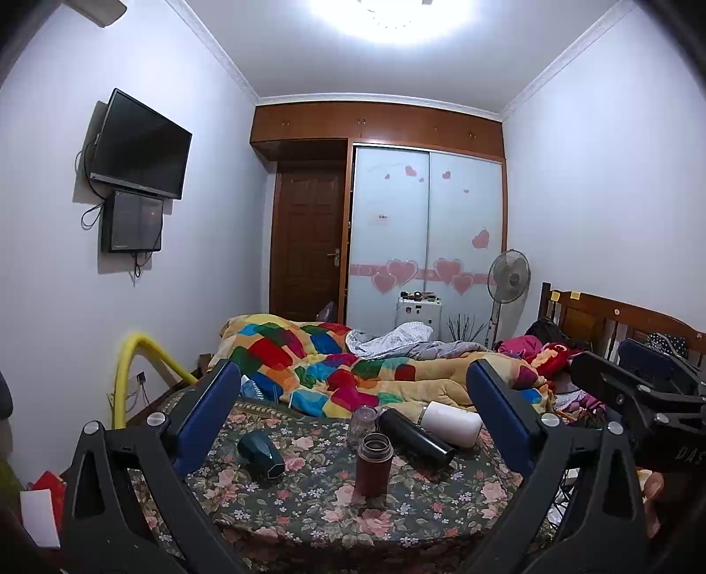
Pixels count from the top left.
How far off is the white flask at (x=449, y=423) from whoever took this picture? 50.4 cm
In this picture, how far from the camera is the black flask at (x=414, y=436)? 48.4 cm
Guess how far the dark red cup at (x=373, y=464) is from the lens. 36.1 cm
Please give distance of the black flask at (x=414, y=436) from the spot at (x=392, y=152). 243.4 cm
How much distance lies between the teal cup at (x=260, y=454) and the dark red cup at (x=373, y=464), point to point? 21.0 cm
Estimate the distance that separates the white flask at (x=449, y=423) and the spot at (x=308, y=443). 31.5 cm
